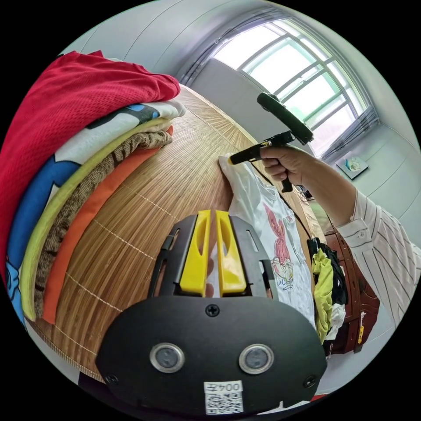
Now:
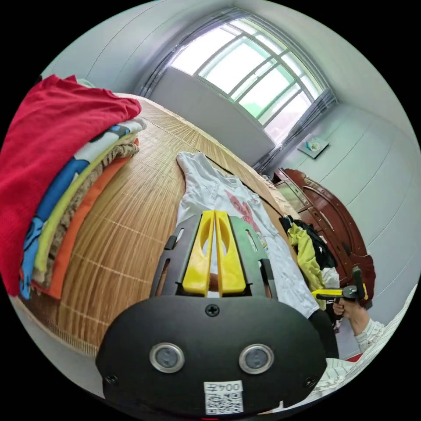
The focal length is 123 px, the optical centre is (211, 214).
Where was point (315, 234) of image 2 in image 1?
[336, 264]
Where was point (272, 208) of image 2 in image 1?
[303, 228]
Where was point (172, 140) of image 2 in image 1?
[211, 133]
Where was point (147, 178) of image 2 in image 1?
[177, 178]
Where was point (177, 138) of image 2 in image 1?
[217, 133]
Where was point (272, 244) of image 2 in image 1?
[298, 273]
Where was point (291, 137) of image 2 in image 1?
[332, 152]
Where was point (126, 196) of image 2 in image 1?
[146, 202]
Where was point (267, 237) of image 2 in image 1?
[294, 264]
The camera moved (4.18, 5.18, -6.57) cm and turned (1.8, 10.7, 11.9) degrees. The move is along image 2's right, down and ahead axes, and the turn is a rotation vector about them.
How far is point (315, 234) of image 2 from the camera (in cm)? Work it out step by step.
Same point in image 1: (336, 264)
Lens distortion: too large to triangulate
Estimated depth ≈ 99.5 cm
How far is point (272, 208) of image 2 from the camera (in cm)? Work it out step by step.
Same point in image 1: (303, 228)
Lens distortion: too large to triangulate
Estimated depth ≈ 107.4 cm
